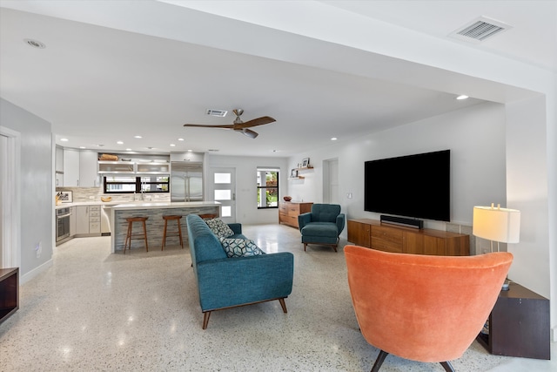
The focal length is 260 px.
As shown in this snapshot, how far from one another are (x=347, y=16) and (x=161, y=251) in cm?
510

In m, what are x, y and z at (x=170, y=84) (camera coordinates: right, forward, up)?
(-1.15, 2.73, 1.07)

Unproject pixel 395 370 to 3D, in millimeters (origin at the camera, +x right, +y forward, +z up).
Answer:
(847, 1868, -1336)

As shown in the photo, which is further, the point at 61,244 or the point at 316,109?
the point at 61,244

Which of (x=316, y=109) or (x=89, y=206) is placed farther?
(x=89, y=206)

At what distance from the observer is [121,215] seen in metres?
5.31

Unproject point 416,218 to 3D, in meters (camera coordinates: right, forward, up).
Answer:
(2.28, 4.26, -0.53)

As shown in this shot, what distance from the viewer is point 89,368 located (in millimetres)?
1877

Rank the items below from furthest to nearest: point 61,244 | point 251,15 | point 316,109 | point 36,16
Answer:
point 61,244 → point 316,109 → point 36,16 → point 251,15

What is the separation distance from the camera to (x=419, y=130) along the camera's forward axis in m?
4.25

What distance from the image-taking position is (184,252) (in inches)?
201

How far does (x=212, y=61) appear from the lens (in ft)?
7.28

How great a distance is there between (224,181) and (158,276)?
5259 millimetres

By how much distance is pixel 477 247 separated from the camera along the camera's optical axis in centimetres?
332

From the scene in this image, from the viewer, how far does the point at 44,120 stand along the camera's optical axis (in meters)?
4.04

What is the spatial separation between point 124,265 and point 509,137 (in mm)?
5396

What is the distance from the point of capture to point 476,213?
2.35 meters

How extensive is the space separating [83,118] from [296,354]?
446cm

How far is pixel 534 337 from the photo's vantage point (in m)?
2.00

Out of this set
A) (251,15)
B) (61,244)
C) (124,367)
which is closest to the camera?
(251,15)

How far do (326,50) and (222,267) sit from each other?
1.92m

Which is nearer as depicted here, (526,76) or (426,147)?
(526,76)

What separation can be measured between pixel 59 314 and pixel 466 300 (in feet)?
11.8
